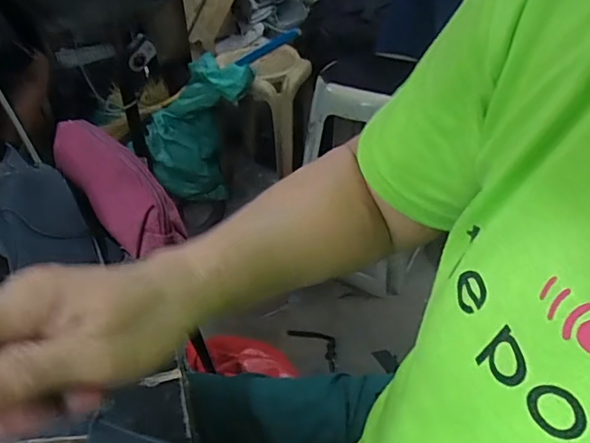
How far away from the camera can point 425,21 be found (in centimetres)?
117.3

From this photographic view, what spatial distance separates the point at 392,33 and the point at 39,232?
100.3 cm

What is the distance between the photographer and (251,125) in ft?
5.71

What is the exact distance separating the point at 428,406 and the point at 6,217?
396 millimetres

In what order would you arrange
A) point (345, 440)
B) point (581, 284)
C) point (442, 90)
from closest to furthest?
point (581, 284) → point (442, 90) → point (345, 440)

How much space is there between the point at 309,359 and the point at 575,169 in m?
1.08

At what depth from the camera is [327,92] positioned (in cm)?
116.3

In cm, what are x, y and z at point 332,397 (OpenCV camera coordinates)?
(3.3, 15.9, 46.3)

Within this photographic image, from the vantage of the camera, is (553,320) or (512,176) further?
(512,176)

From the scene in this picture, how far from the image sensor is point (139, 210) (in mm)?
469

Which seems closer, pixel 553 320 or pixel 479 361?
pixel 553 320

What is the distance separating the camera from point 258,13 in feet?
5.46

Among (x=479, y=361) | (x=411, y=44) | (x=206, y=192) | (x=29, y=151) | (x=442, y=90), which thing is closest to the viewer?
(x=479, y=361)

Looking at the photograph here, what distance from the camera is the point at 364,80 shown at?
115.8 cm

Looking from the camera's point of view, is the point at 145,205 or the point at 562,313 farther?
the point at 145,205

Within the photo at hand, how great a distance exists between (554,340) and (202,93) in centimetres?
134.7

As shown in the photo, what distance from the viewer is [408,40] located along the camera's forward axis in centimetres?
120.1

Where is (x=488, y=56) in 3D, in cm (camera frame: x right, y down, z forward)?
(8.6, -7.4, 23.6)

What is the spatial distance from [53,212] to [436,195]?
35.1 centimetres

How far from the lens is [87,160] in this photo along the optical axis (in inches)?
20.85

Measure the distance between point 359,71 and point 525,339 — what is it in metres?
1.06

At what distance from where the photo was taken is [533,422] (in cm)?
20.2

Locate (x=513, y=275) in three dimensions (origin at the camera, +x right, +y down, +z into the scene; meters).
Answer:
(0.089, 0.022, 0.216)
